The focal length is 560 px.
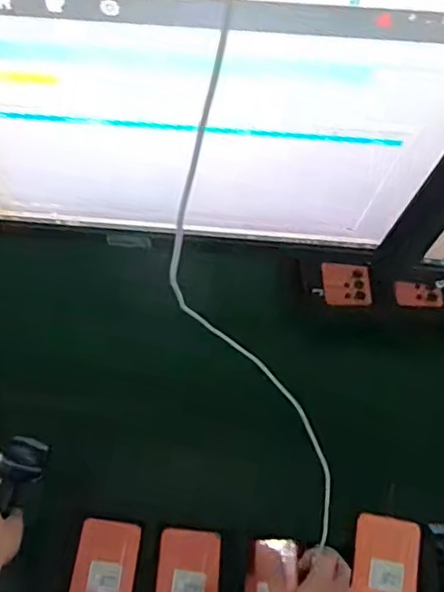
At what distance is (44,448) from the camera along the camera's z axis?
0.720m

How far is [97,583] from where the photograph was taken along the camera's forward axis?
0.668 m

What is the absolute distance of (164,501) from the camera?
70.9 centimetres

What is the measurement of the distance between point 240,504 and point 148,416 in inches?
6.51

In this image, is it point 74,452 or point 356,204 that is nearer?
point 356,204

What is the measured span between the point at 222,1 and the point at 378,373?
0.761 metres

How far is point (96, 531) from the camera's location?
695 mm

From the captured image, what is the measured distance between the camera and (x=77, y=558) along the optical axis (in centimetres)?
68.1

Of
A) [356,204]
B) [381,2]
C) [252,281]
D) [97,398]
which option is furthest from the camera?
[252,281]

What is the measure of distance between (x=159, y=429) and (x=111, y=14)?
1.860ft

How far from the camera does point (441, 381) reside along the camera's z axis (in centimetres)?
90.2

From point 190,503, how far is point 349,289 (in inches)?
17.37

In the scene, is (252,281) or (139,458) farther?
(252,281)

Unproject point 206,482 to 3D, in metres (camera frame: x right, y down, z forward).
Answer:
(-0.020, 0.241, 0.717)

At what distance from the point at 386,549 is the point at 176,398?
31.7cm

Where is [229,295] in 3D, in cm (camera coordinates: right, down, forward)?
(1.2, 0.0, 92.0)

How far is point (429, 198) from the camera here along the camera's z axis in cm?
41.0

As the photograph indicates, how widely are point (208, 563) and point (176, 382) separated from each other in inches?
9.01

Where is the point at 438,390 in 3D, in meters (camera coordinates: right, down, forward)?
(0.341, 0.150, 0.903)

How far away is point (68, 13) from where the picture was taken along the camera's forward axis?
0.276 metres

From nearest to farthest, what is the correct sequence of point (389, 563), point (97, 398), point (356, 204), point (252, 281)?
1. point (356, 204)
2. point (389, 563)
3. point (97, 398)
4. point (252, 281)

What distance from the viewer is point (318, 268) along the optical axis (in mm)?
940
